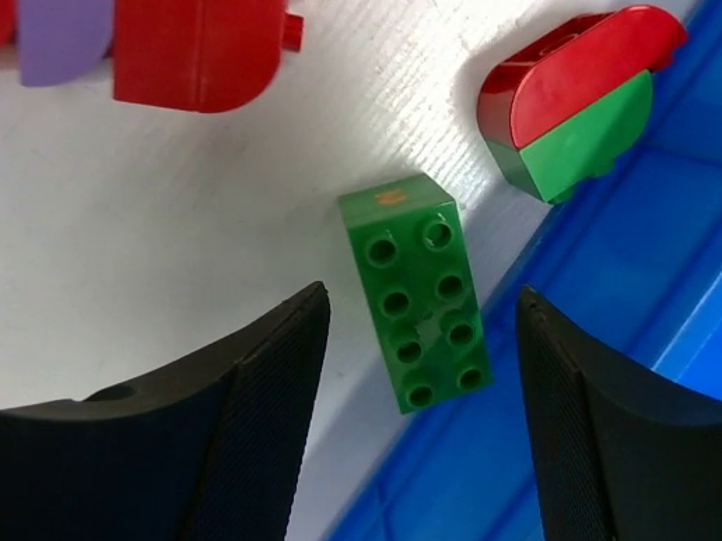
[request] If a robot asked for the rightmost of the green lego at 403,225 and the red lego at 586,58 picked the green lego at 403,225, did it make a mistake? Format: JSON
[reply] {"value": "yes"}
[request] Which way would a fan aimed from the red lego at 586,58 at the green lego at 403,225 push the air, left or right as seen by the camera? Format: JSON
[reply] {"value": "left"}
